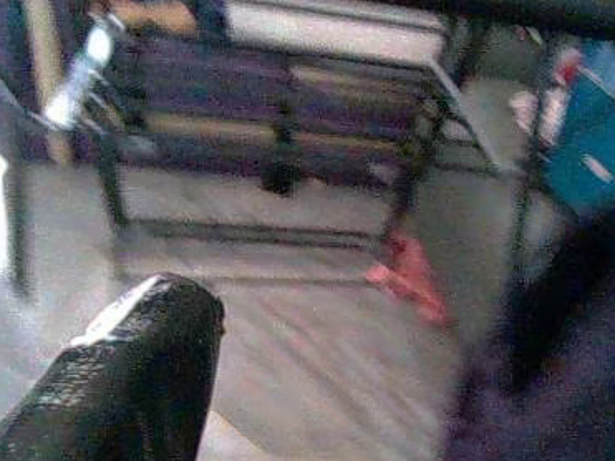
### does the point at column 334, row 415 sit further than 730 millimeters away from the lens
yes

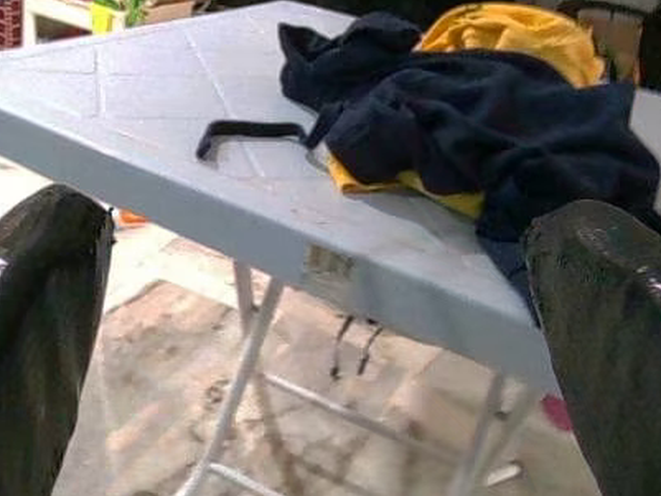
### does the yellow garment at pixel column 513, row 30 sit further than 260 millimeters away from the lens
yes

